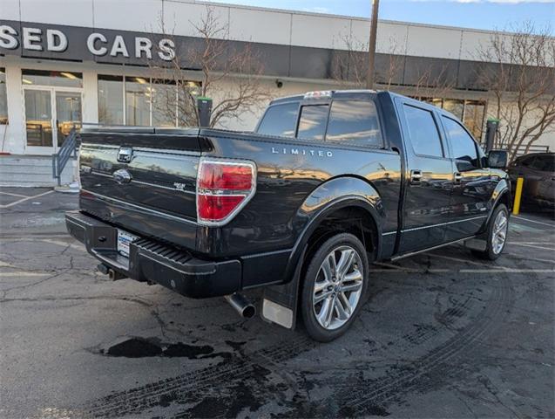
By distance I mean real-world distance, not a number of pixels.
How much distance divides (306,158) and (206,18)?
41.0ft

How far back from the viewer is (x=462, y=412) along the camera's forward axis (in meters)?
2.69

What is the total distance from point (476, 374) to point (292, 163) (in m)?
2.06

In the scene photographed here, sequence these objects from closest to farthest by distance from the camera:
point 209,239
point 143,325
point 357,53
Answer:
1. point 209,239
2. point 143,325
3. point 357,53

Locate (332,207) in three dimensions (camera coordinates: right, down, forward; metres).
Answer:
(0.42, -0.02, 3.28)

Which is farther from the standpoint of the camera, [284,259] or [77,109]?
[77,109]

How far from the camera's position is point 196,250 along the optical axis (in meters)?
2.68

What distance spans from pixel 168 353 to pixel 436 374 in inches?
78.7

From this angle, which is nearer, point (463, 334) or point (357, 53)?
point (463, 334)

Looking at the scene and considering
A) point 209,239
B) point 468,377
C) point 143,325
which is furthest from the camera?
point 143,325

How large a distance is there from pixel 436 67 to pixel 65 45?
40.1ft

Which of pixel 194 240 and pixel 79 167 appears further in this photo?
pixel 79 167

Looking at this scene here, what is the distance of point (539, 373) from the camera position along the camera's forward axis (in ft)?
10.5

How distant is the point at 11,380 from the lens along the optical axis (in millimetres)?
2807

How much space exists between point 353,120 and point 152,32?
1125cm

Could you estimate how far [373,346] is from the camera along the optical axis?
3.53 m

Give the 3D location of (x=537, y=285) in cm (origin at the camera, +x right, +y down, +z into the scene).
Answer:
(323, 94, 530)

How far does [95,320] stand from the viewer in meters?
3.74

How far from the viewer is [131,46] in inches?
519

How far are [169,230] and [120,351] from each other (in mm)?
1096

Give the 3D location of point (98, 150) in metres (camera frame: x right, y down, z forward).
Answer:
(-1.52, -0.50, 3.63)

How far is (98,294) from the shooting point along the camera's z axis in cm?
434

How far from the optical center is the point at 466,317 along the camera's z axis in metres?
4.20
